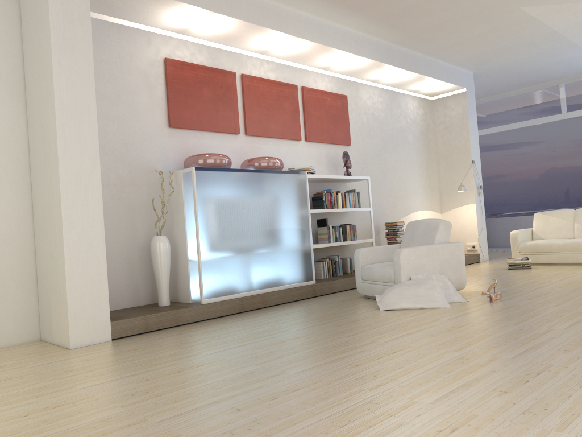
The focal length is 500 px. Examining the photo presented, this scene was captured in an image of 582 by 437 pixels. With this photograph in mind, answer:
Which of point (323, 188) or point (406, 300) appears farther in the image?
point (323, 188)

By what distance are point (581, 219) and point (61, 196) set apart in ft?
25.1

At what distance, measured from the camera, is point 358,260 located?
5868 mm

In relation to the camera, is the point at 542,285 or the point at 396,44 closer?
the point at 542,285

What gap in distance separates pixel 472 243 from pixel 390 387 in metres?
7.37

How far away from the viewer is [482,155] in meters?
15.5

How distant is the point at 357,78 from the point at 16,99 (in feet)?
17.1

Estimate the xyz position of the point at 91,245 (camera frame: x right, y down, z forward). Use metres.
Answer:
(-1.71, 0.23, 4.32)

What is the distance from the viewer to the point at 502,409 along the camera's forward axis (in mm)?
2182

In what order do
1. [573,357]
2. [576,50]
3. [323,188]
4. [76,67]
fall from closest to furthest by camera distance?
[573,357] < [76,67] < [323,188] < [576,50]

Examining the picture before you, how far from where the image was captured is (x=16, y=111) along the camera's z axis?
4.65 meters

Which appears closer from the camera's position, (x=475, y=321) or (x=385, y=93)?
(x=475, y=321)

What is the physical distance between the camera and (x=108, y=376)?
10.5ft

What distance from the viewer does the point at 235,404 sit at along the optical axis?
2509 millimetres

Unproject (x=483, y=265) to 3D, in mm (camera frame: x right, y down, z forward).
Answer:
(3317, 806, 8664)

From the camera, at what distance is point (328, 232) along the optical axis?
6.92 m

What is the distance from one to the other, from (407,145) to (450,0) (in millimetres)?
3114

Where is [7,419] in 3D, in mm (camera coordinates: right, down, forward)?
(-1423, 1009, 2531)

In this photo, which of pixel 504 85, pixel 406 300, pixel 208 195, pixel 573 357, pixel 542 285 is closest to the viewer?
pixel 573 357

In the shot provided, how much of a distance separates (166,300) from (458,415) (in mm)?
3603

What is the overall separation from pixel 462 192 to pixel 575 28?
10.5 ft

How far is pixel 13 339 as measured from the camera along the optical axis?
4.50 m

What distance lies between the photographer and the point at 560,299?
482cm
